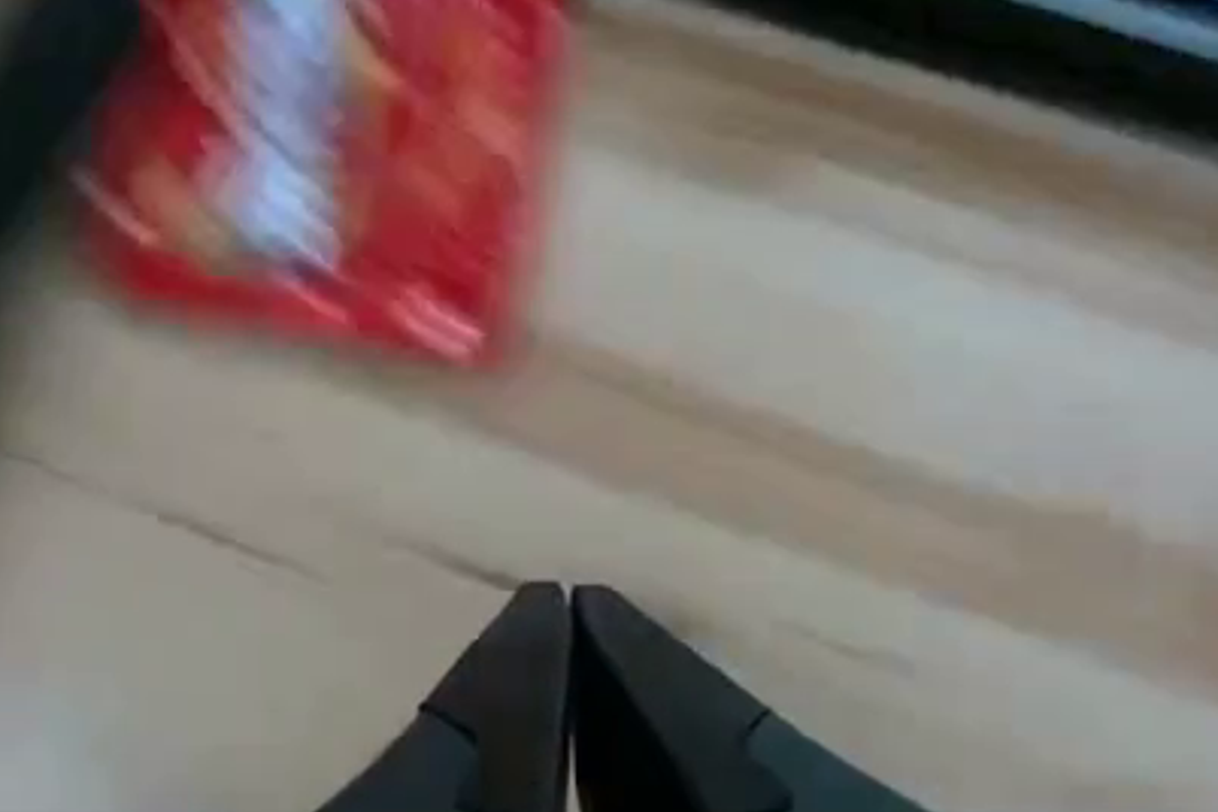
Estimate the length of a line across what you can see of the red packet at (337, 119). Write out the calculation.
Real size: about 7.2 cm
Edge pixels: (123, 80), (546, 158)
Apparent size = sqrt((546 - 123)^2 + (158 - 80)^2) = 430 px
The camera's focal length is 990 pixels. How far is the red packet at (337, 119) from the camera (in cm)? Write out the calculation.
Distance from the camera = focal length * real size / apparent size = 990 * 7.2 / 430 = 16.6 cm
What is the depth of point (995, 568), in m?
0.150
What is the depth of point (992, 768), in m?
0.142
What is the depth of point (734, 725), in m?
0.072
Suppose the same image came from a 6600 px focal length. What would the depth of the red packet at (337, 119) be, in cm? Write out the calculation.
Distance from the camera = focal length * real size / apparent size = 6600 * 7.2 / 430 = 110.5 cm
